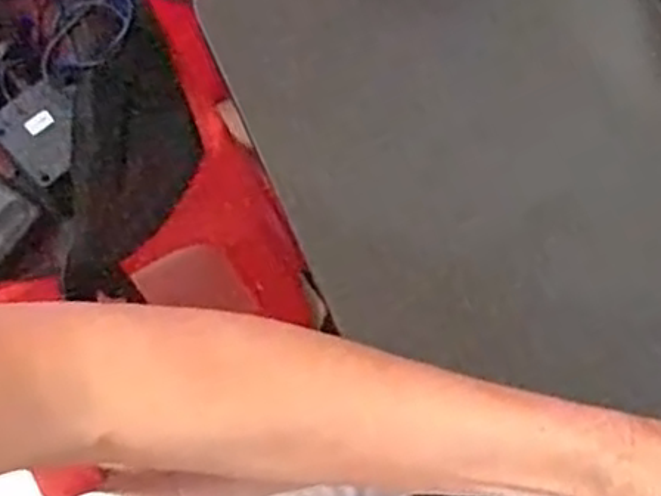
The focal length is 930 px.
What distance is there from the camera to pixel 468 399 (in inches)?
13.49

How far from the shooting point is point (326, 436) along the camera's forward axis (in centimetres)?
34.4

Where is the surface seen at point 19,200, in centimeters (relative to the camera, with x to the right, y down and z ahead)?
(-24.1, -3.7, 72.4)

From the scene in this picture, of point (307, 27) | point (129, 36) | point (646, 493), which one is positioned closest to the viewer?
point (646, 493)

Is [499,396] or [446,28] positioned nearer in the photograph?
[499,396]

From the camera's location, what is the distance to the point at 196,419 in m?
0.343

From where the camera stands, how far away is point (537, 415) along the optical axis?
1.115 ft

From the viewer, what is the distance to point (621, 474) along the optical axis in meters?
0.332

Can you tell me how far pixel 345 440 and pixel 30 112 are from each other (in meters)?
0.474

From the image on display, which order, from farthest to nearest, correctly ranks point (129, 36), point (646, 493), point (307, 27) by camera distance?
point (129, 36)
point (307, 27)
point (646, 493)

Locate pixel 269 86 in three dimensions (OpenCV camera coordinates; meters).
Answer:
(-0.035, -0.094, 0.537)

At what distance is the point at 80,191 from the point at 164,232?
7.1 cm

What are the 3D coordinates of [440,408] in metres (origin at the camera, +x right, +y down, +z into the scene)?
(0.040, 0.058, 0.341)

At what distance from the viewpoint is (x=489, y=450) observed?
34.0 centimetres

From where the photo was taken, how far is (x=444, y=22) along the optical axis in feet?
1.728

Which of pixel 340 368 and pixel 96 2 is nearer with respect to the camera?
pixel 340 368

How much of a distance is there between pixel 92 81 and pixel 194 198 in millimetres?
117

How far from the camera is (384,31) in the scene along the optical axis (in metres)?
0.529

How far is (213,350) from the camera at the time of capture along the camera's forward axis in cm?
34.1

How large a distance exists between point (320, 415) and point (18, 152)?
1.482ft

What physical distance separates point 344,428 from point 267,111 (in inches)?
9.73

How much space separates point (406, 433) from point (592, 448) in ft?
0.216

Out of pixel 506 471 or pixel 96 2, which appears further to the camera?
pixel 96 2
